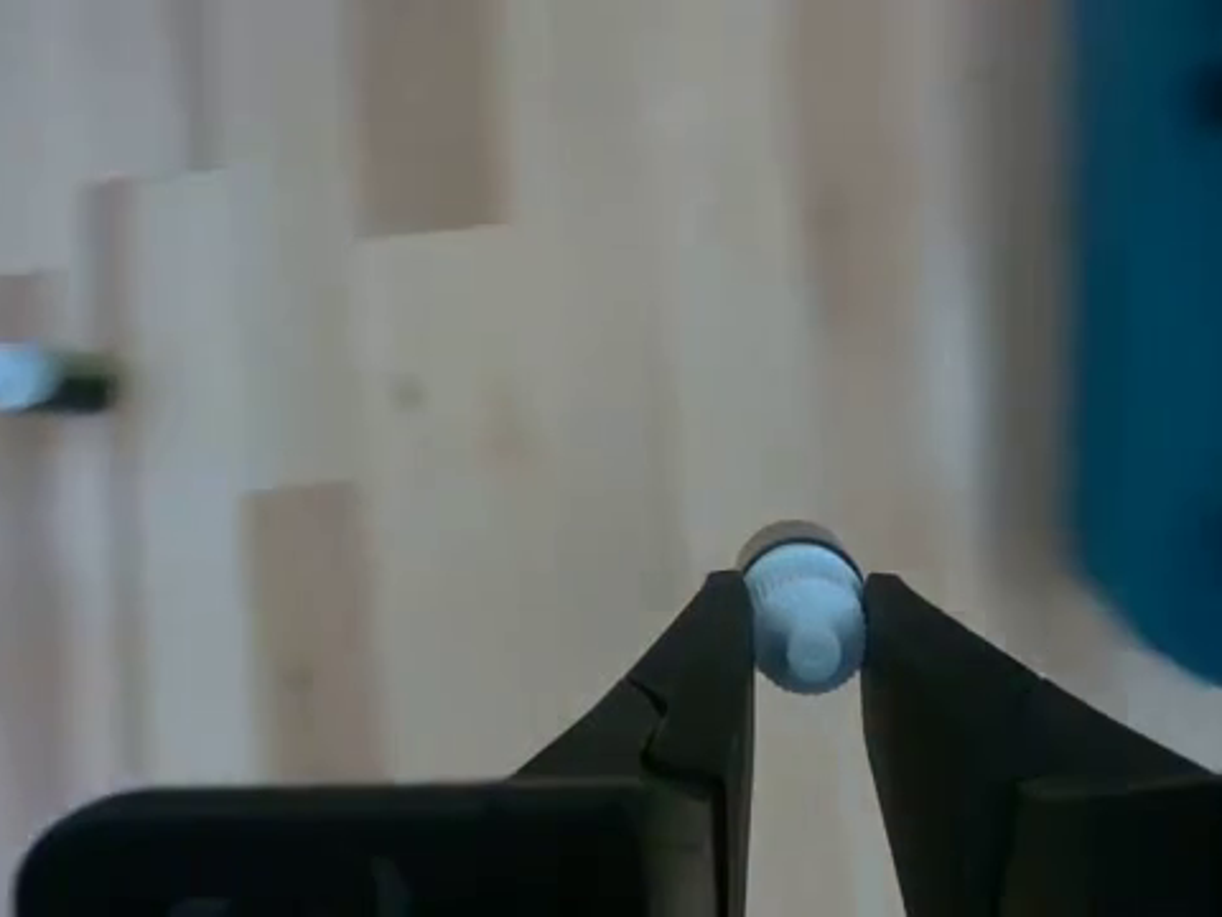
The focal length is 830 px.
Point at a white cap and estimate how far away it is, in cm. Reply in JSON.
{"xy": [803, 582], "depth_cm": 10.5}
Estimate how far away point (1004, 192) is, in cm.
24.1
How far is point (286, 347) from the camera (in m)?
0.255
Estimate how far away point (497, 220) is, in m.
0.251
